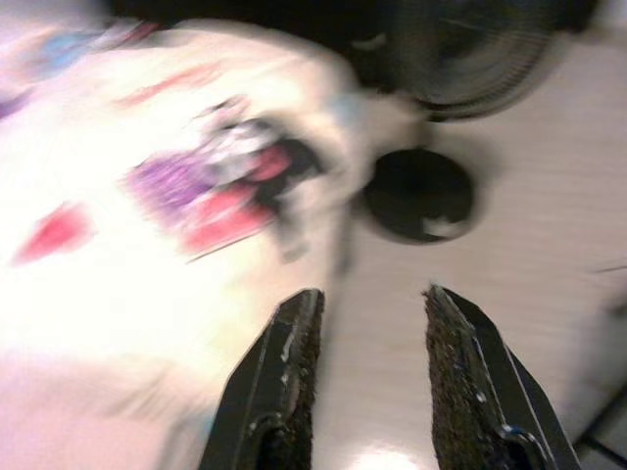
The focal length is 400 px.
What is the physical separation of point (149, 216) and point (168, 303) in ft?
0.41

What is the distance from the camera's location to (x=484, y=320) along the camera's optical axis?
3.46 inches

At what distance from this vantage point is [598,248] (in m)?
0.88

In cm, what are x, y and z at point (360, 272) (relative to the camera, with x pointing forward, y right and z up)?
(83.4, 8.8, -7.5)

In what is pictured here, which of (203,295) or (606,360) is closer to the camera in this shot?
(203,295)

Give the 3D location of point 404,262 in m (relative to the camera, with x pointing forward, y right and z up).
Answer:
(0.847, 0.183, -0.056)

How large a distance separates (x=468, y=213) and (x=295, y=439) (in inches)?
34.17

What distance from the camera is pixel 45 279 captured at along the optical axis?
1.645ft

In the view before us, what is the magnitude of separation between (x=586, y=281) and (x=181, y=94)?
91.3 cm

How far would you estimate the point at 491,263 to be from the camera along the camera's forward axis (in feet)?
2.84

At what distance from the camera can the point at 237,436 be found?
66 mm

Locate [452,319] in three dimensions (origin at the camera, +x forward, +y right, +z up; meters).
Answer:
(0.090, 0.030, -0.019)

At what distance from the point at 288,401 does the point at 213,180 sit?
1.599ft

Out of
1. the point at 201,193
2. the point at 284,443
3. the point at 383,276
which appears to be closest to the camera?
the point at 284,443

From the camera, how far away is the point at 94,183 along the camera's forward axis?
576mm

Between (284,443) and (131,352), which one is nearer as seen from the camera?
(284,443)

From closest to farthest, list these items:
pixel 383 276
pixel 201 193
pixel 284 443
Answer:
pixel 284 443
pixel 201 193
pixel 383 276

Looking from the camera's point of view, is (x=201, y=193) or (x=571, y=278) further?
(x=571, y=278)

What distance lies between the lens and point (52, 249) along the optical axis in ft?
1.73

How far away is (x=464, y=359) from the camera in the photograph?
79mm

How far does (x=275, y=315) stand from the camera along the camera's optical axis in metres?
0.10

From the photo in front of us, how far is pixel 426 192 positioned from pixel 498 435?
32.37 inches

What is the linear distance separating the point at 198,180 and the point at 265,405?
496 millimetres
